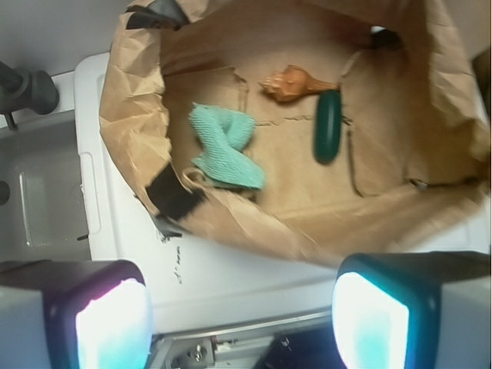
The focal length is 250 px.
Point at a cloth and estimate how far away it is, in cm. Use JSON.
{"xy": [222, 147], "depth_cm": 20.1}
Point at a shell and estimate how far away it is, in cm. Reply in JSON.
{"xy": [291, 84], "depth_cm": 23.3}
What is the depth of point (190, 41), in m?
0.24
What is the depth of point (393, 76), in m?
0.24
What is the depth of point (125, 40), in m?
0.14
